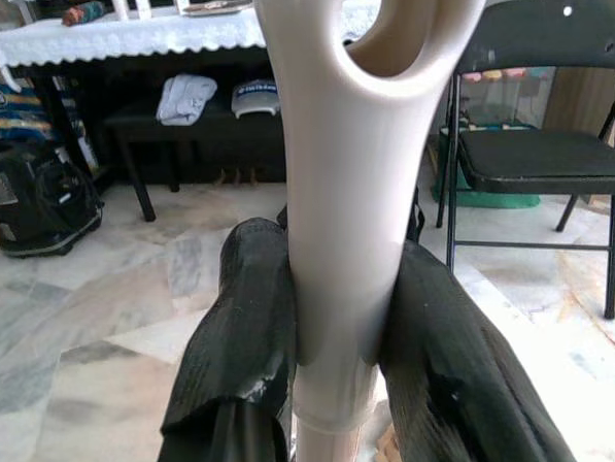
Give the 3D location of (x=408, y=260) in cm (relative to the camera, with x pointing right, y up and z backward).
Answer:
(2.0, -0.6, -8.3)

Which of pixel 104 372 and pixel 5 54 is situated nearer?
pixel 104 372

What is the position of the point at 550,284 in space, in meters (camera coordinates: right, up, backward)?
(0.680, -0.148, -1.181)

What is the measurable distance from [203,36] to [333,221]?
4.589ft

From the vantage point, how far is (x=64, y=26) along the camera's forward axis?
1.346 m

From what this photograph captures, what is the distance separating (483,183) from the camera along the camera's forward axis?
0.952 m

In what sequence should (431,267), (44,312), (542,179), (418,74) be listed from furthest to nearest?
(44,312)
(542,179)
(431,267)
(418,74)

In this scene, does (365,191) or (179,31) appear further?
(179,31)

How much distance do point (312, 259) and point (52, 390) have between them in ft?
3.856

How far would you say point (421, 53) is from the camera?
0.063 m

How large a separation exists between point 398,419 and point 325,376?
0.055ft

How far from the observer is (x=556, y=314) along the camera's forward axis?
1088mm

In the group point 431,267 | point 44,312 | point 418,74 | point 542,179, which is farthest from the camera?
point 44,312

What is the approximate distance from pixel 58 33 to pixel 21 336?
952mm

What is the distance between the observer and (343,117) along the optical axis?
57mm

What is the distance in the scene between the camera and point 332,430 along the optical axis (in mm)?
103

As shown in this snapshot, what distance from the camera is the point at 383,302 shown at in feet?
0.253

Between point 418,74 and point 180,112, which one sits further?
point 180,112

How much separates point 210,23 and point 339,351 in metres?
1.386

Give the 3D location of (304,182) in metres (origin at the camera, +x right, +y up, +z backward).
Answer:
(-0.001, 0.008, -0.065)

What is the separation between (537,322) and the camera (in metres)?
1.071

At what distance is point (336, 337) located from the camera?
79 millimetres

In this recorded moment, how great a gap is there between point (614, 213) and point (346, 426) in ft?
3.962
